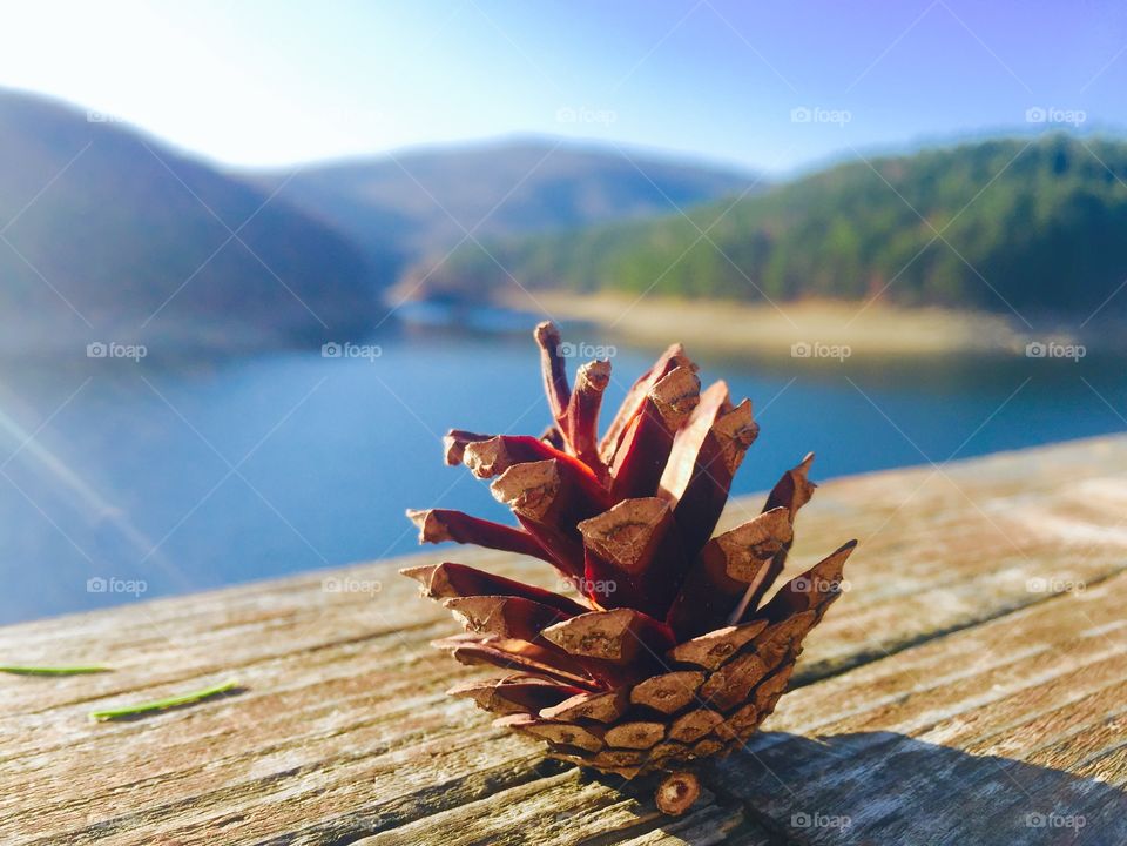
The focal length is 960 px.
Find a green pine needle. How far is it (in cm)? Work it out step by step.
Position in the image: (164, 703)
Edge pixels: (92, 719), (237, 686)
Size in pixels = sqrt((237 - 92)^2 + (719 - 686)^2) = 149 px
True size ≈ 2.0 cm
Depth = focal length * true size / size in pixels = 960 * 2.0 / 149 = 12.9 cm
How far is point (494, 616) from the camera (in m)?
0.100
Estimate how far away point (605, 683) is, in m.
0.102
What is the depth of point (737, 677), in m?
0.100
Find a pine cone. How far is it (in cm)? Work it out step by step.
Position in the image: (628, 577)
Edge pixels: (554, 327), (674, 810)
Size in pixels = sqrt((674 - 554)^2 + (810 - 327)^2) = 498 px
True size ≈ 5.3 cm
Depth = focal length * true size / size in pixels = 960 * 5.3 / 498 = 10.2 cm
